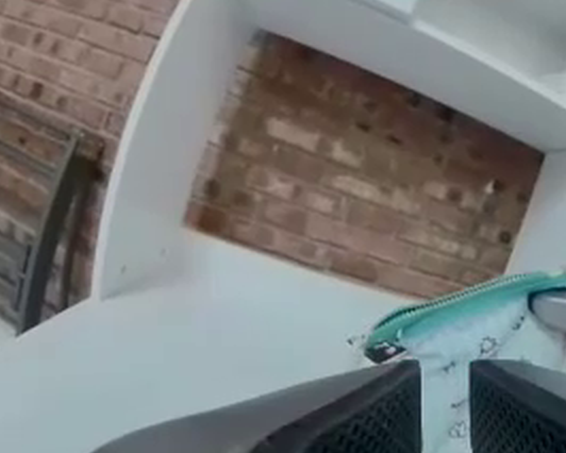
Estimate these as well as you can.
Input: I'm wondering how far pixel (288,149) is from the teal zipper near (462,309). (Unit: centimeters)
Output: I'd say 57 cm.
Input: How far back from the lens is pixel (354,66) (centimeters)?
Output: 66 cm from the camera.
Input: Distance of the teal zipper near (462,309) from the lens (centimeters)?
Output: About 21 cm from the camera.
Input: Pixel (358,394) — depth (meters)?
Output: The camera is 0.09 m from pixel (358,394).
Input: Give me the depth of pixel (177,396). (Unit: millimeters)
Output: The depth is 365 mm.
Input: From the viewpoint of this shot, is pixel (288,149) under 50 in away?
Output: yes
